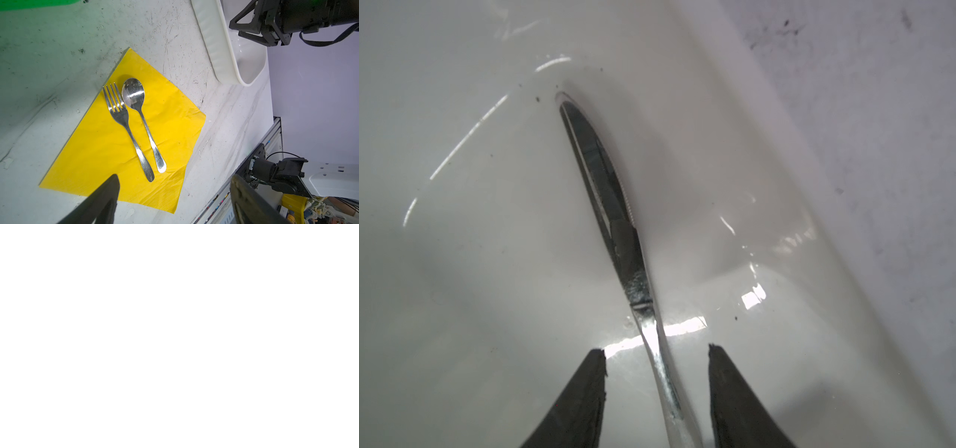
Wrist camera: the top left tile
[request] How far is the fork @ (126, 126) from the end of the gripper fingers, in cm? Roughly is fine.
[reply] ~13 cm
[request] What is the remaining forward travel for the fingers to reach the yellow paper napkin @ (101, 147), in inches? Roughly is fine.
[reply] ~3 in
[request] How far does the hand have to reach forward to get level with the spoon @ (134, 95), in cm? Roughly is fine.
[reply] ~12 cm
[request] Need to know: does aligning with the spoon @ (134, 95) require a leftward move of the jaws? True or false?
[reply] true
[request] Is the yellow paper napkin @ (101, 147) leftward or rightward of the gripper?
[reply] left
